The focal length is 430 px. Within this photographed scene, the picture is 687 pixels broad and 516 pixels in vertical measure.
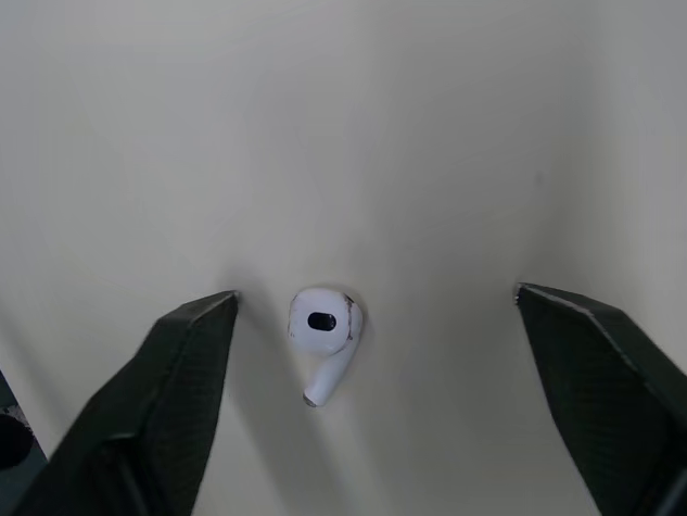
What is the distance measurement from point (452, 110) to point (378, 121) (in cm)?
1.5

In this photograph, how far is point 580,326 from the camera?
0.074 meters

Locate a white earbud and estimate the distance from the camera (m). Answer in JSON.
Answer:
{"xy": [325, 328], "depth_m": 0.097}

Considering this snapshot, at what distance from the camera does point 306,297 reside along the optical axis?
0.096 metres

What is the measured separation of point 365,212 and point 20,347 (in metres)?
0.103

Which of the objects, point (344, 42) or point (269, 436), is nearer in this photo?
point (344, 42)

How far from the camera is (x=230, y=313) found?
94 millimetres

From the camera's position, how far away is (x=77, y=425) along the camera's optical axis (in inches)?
2.29

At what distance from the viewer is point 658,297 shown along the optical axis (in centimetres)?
9.3

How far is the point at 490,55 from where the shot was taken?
82 millimetres

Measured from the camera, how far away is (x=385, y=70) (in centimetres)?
8.5

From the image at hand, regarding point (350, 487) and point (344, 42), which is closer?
point (344, 42)

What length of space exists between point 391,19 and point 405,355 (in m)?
0.072

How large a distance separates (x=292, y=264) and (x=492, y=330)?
4.9 centimetres

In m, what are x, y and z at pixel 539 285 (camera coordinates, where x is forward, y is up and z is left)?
(0.095, -0.006, -0.044)

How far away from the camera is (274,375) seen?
0.106 m

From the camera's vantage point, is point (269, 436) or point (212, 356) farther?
point (269, 436)

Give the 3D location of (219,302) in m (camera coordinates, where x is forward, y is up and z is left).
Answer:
(0.086, -0.009, 0.025)
